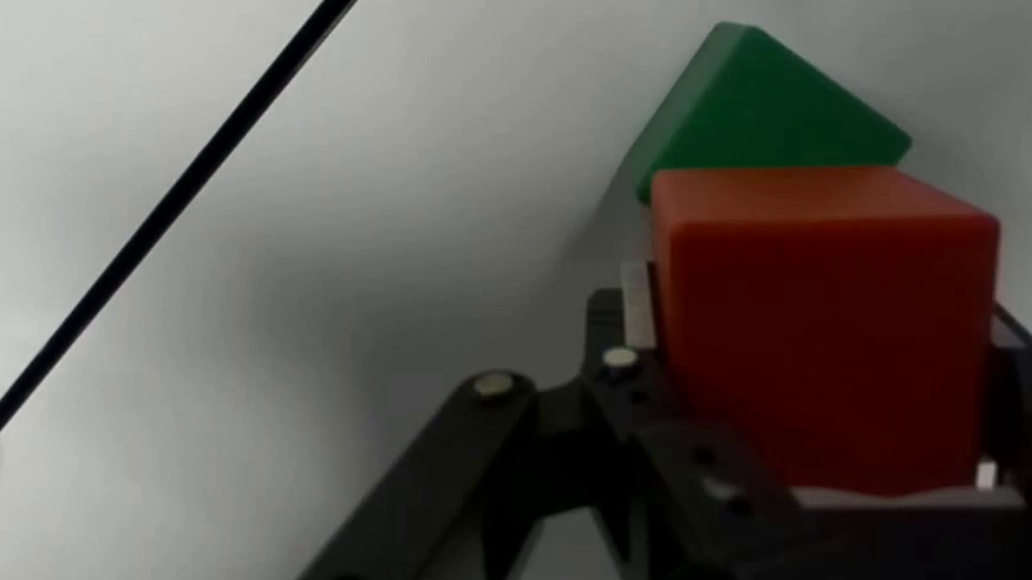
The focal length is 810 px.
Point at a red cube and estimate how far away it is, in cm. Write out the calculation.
Location: (821, 343)
Edge pixels: (660, 330), (988, 330)
Apparent span = 988 - 660 = 328 px
True span: about 5.3 cm
Distance from the camera = focal length * true span / apparent span = 810 * 5.3 / 328 = 13.1 cm
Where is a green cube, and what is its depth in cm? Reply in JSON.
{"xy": [774, 106], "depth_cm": 18.9}
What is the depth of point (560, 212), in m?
0.247
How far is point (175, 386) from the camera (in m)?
0.259
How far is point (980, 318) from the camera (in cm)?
13.1
